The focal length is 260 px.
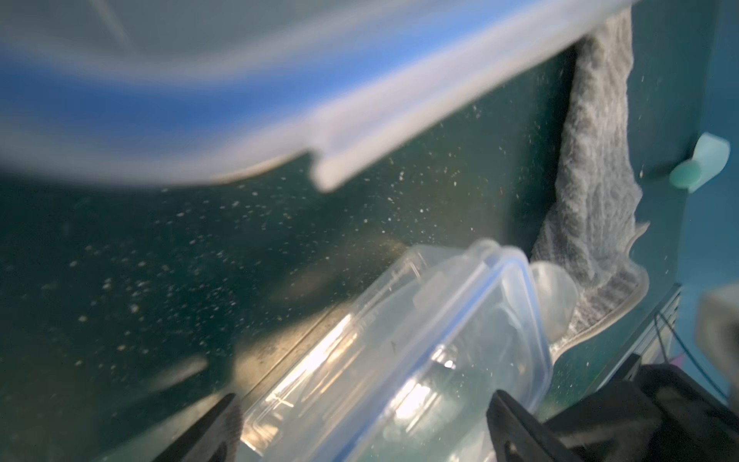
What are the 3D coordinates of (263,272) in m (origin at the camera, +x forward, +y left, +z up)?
(0.104, 0.041, -0.009)

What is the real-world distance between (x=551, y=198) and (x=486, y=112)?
3.95 inches

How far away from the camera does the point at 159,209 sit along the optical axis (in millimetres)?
84

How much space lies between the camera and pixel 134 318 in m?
0.09

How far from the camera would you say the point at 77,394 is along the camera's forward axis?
8.1 cm

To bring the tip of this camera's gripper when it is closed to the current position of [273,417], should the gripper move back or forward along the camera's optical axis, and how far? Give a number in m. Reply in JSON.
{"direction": "forward", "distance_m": 0.021}

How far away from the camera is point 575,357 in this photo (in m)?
0.28

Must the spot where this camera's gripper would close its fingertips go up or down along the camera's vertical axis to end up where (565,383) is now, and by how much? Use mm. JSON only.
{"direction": "down", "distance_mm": 88}

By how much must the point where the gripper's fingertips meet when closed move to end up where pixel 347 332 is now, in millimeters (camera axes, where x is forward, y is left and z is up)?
(33, 9, 11)

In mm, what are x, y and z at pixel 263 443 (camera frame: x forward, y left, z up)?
(116, 46, -83)

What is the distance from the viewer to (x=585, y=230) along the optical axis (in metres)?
0.19

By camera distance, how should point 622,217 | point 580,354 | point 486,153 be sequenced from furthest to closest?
point 580,354, point 622,217, point 486,153

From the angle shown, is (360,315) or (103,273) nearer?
(103,273)

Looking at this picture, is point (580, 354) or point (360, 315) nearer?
point (360, 315)

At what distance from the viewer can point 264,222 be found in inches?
3.97

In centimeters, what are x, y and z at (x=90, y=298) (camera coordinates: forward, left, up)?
(7.9, 8.5, -1.5)

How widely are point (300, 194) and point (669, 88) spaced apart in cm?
42.2

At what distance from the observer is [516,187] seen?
0.582ft

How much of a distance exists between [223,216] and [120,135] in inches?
1.35

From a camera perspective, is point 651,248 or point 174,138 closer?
point 174,138

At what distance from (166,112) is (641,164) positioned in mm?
417

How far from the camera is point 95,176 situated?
0.247 ft

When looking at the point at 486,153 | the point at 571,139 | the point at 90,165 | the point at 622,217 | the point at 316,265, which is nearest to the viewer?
the point at 90,165

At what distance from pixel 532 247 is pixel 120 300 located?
0.24m

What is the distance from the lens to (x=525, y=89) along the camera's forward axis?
0.540 feet

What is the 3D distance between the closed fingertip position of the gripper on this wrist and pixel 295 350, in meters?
0.04

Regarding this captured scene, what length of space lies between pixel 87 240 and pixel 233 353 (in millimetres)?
58
